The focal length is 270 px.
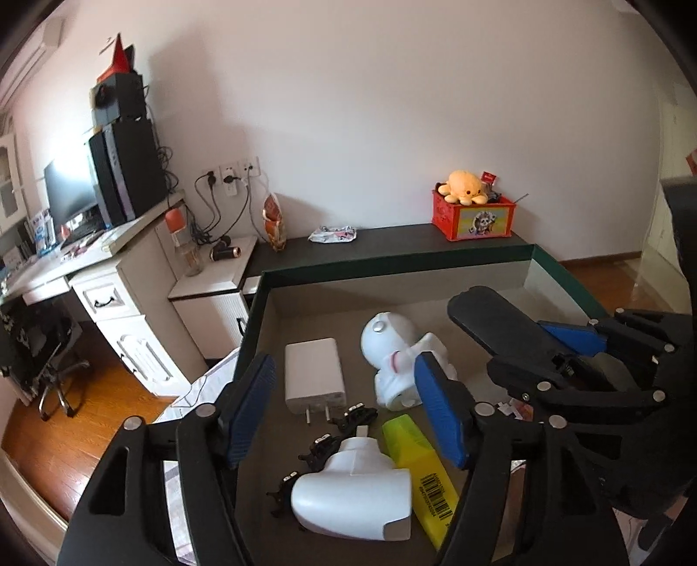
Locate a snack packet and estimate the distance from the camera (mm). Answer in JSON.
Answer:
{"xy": [333, 235], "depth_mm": 1092}

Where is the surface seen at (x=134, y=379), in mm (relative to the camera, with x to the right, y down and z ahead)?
(-1071, 477, 1019)

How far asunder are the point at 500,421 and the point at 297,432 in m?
0.131

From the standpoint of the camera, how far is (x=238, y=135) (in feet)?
2.931

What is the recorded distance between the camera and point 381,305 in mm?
251

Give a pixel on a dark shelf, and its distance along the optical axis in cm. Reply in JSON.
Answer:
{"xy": [392, 240], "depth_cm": 105.9}

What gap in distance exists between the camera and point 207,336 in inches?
37.75

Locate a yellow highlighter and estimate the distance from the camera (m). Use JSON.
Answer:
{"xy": [421, 473], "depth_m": 0.115}

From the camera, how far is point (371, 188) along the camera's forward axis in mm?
1080

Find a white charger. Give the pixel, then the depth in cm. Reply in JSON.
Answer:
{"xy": [315, 375], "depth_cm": 17.3}

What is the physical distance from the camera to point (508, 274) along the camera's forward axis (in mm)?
244

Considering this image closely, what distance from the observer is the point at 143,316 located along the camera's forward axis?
0.684 metres

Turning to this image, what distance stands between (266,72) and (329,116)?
0.320m

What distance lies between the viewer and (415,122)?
927mm

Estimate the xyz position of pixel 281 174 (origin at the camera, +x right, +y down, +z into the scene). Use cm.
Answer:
(-24.8, -45.9, 101.1)

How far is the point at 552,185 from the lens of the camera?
42.72 inches

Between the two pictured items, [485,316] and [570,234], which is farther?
[570,234]

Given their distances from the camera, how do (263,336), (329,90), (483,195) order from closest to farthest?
(263,336) → (329,90) → (483,195)

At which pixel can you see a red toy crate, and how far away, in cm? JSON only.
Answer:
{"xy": [473, 218], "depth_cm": 95.6}

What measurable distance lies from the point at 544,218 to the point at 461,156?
70.1cm

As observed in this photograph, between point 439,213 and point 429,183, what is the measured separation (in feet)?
0.465

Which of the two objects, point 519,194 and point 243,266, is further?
point 519,194

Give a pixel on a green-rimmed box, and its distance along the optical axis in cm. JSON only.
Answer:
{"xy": [392, 264], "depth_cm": 23.0}
